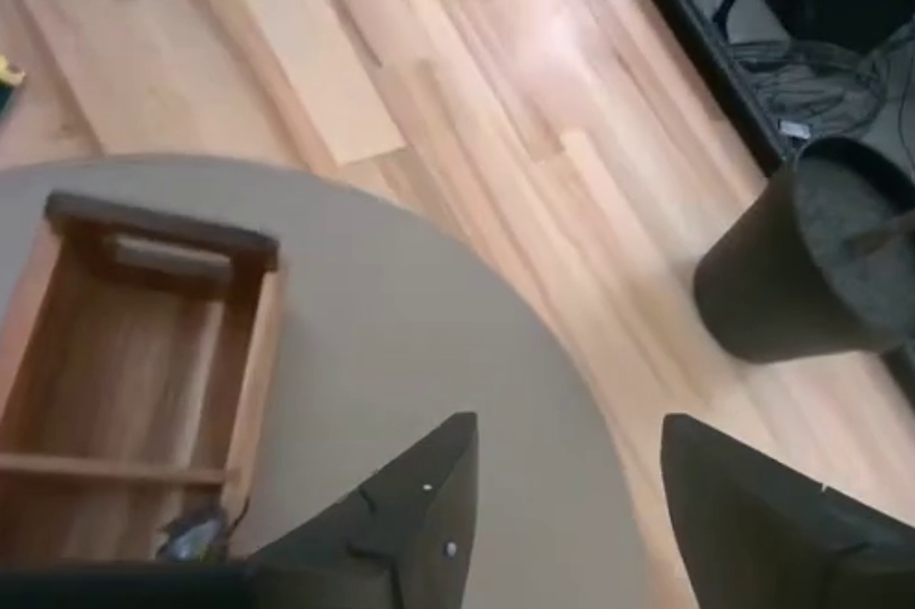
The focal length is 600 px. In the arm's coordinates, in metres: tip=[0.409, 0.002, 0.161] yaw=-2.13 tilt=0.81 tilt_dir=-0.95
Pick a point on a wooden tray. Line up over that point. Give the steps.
Wooden tray: pixel (112, 432)
Going straight down, the gripper lands at: (397, 515)
Offset right in the picture ≈ -0.110 m
Offset up in the picture ≈ 0.025 m
Picture right, in the arm's axes = (cos(yaw), sin(yaw)) = (cos(-2.13), sin(-2.13)) = (-0.531, -0.848)
Picture up, in the arm's axes = (-sin(yaw), cos(yaw)) = (0.848, -0.531)
Move = offset right · picture right + offset up · picture up = -0.110 · (-0.531, -0.848) + 0.025 · (0.848, -0.531) = (0.080, 0.080) m
New position = tip + move = (0.409, 0.002) + (0.080, 0.080) = (0.489, 0.082) m
Length of the move = √(0.080² + 0.080²) = 0.113 m
Lined up before the move (within 0.02 m)? 0.113 ≥ 0.02, so no
